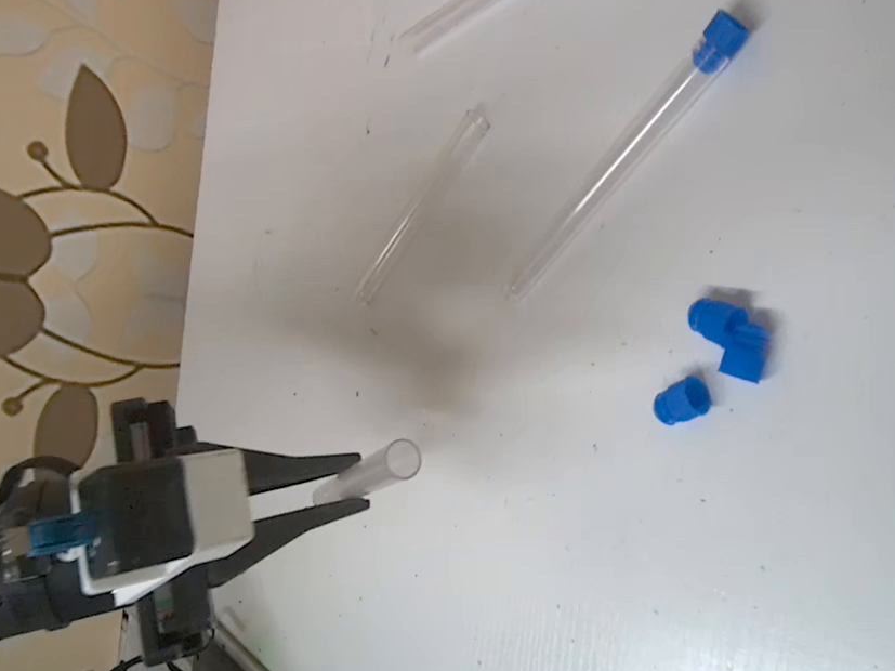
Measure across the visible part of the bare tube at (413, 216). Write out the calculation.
True span ≈ 14.4 cm
Edges: (358, 300), (483, 113)
Span in pixels = √((483 - 358)² + (300 - 113)²) = 225 px
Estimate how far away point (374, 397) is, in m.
0.48
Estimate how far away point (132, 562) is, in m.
0.25
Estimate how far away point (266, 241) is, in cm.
60.8
